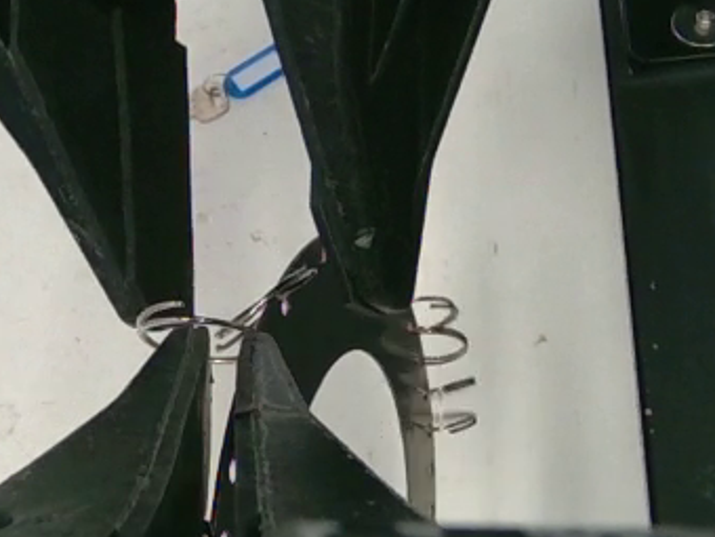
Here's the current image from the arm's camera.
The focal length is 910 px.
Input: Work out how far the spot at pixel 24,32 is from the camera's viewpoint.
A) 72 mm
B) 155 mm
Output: B
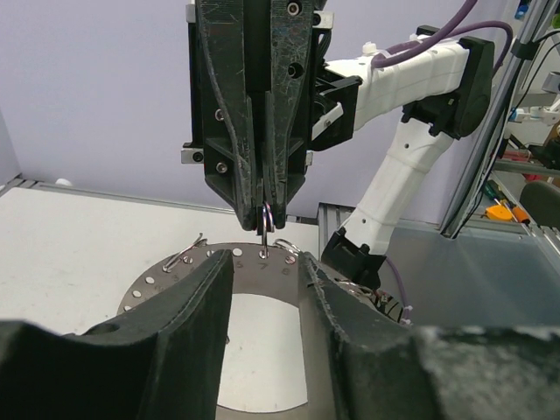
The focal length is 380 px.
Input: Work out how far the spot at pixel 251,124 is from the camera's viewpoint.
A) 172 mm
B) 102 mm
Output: A
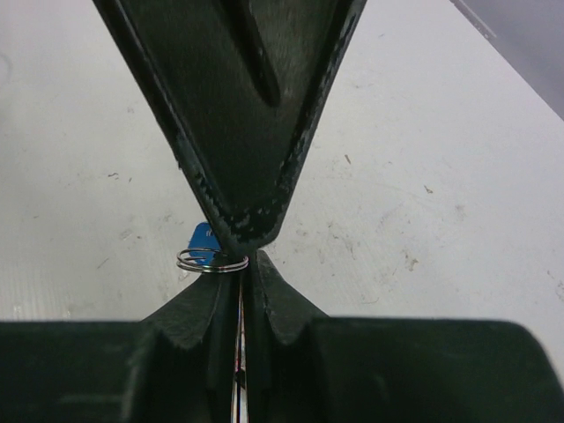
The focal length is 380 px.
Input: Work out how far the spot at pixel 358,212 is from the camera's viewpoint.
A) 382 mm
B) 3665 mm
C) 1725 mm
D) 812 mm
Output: A
